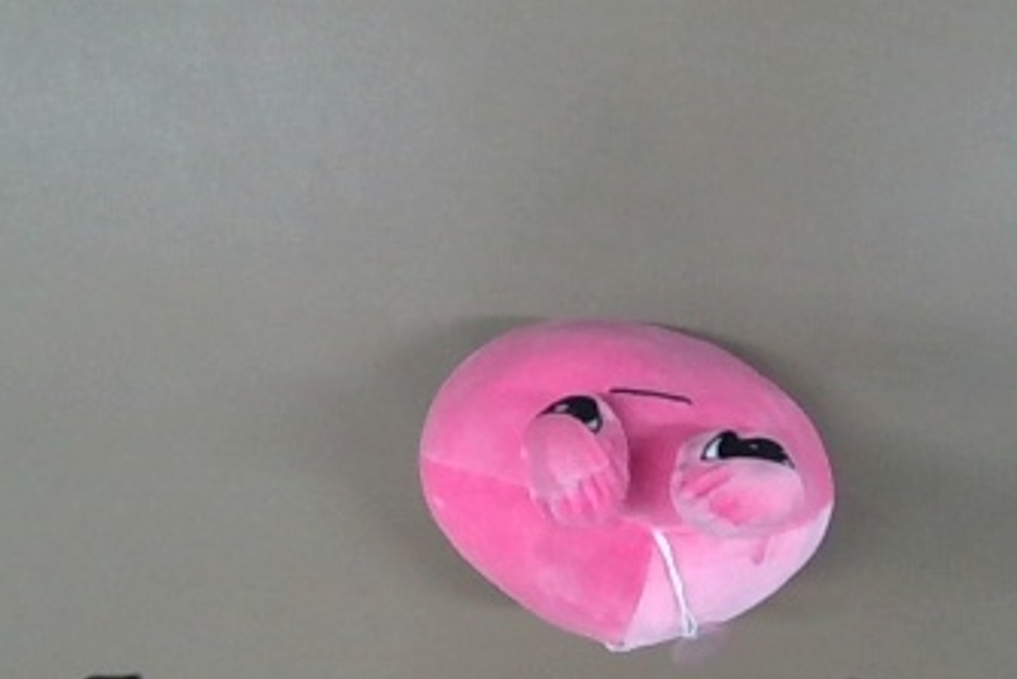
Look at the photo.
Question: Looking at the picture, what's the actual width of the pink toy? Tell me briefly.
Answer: It's about 16.7 centimeters across.

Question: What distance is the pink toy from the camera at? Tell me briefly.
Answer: Roughly 45.6 centimeters from the viewpoint.

